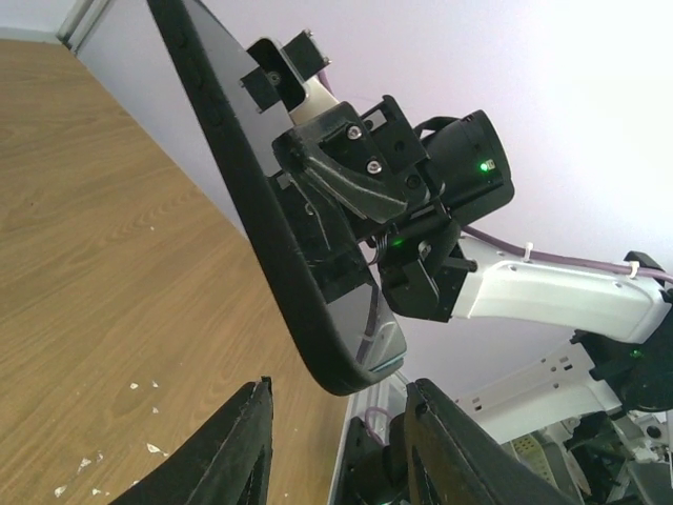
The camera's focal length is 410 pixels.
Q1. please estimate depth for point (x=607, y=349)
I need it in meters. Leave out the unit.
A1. 0.403

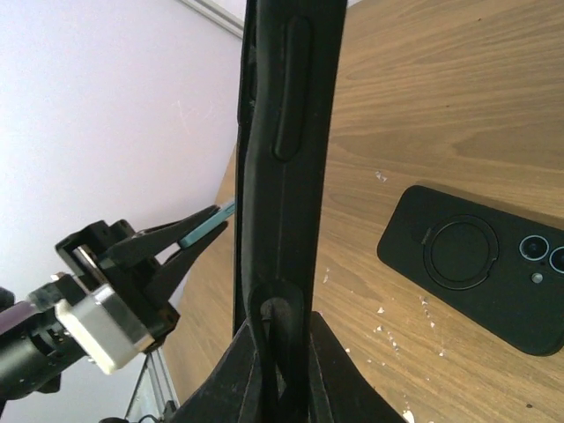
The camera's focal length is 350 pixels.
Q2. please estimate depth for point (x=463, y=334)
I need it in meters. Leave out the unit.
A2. 0.240

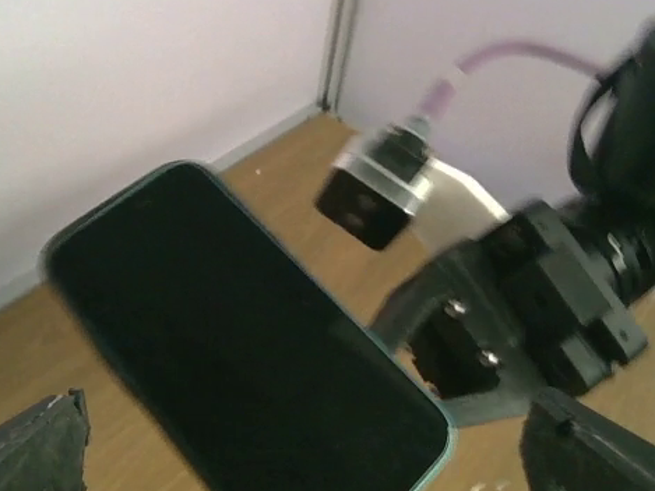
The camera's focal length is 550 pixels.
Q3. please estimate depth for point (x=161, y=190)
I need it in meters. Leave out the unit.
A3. 0.200

